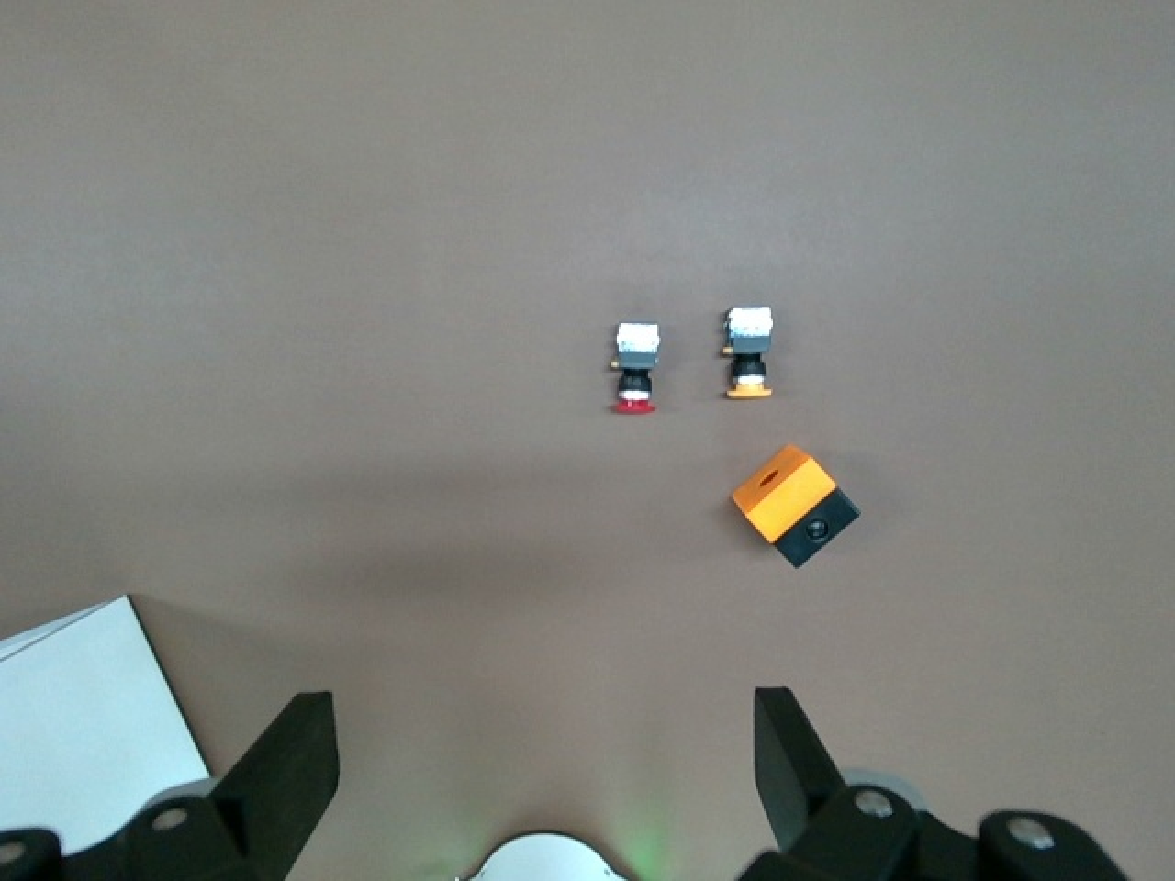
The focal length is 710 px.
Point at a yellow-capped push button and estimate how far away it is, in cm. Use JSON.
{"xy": [748, 349], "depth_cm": 60.7}
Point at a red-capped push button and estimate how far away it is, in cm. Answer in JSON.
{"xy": [637, 369], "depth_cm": 61.4}
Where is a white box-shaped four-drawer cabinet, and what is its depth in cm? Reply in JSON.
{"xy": [81, 718], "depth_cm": 58.5}
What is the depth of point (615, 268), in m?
0.63
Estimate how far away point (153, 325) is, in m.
0.64
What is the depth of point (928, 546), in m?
0.66
